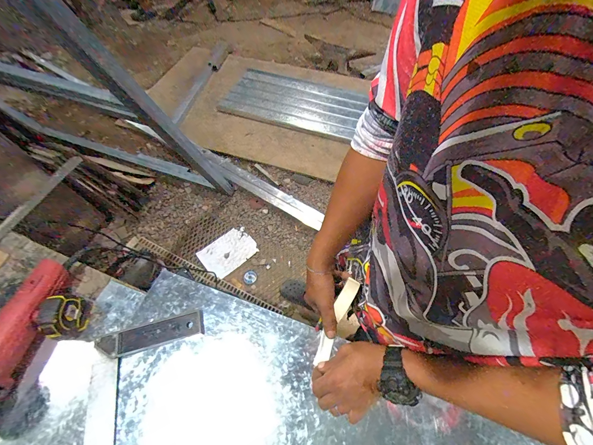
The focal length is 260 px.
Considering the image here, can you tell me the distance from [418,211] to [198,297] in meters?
0.436

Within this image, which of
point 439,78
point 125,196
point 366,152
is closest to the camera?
point 439,78

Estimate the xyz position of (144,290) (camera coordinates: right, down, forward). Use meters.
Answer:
(-0.310, 0.138, 0.537)

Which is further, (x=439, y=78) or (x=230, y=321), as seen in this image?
(x=230, y=321)

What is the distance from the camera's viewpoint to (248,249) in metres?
1.484

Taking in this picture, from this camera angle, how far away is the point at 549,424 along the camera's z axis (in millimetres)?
244

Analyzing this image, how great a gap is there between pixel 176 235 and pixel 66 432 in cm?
115.9

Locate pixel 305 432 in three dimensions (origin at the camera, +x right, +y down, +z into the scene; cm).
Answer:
(1.3, 33.5, 42.2)

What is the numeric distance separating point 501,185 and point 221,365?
486mm

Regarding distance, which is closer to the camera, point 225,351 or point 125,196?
point 225,351

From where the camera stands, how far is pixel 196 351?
0.480 meters

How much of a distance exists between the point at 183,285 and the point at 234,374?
0.648 feet

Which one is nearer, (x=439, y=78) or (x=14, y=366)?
(x=439, y=78)

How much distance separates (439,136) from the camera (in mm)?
227

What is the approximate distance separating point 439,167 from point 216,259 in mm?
1339

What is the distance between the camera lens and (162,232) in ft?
4.963

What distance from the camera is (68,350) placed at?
46.7cm

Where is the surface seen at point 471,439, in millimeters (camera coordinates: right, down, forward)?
(274, 340, 414)

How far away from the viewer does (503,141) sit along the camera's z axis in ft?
0.592

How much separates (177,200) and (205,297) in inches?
51.27

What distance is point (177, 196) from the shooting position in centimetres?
167.1

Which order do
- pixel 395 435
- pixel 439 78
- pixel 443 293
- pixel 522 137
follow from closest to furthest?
pixel 522 137, pixel 439 78, pixel 443 293, pixel 395 435

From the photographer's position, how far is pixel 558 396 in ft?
0.795
